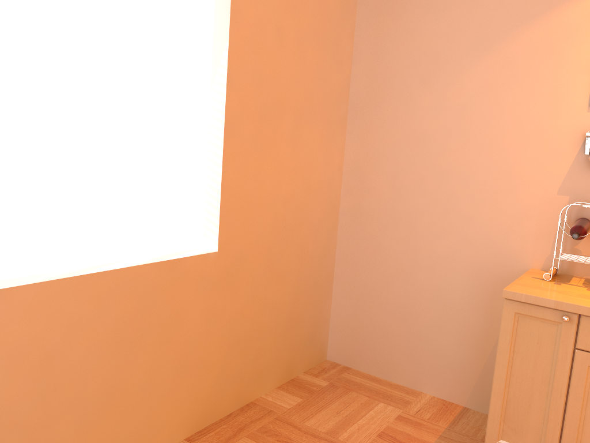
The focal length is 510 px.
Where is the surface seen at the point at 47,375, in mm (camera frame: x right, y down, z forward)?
(-883, 550, 1822)

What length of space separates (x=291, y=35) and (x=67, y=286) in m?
1.69

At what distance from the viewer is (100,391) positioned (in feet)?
6.62

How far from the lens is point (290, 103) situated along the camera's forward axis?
2771 millimetres

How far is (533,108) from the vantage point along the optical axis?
2659 millimetres

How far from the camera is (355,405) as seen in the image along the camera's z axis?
2904mm

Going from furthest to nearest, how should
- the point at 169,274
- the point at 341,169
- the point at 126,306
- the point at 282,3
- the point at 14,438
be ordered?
the point at 341,169, the point at 282,3, the point at 169,274, the point at 126,306, the point at 14,438

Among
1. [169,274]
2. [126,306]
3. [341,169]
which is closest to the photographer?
[126,306]

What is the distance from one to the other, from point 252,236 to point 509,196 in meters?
1.40

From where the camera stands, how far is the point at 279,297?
2.94 m

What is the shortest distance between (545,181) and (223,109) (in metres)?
1.68

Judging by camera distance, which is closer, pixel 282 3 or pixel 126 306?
pixel 126 306

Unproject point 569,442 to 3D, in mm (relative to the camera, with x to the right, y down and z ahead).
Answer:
(1142, 919, 2125)

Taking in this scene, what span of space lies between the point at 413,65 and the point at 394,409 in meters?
1.99

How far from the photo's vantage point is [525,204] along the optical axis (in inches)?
107

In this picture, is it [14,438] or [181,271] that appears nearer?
[14,438]

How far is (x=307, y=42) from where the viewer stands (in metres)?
2.82

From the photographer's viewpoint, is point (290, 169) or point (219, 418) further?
point (290, 169)

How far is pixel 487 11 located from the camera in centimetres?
275

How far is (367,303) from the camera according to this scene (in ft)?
10.8

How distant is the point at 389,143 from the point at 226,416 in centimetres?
182

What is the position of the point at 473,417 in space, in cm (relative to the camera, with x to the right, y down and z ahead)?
(100, 110, 286)

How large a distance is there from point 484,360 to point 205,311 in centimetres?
161
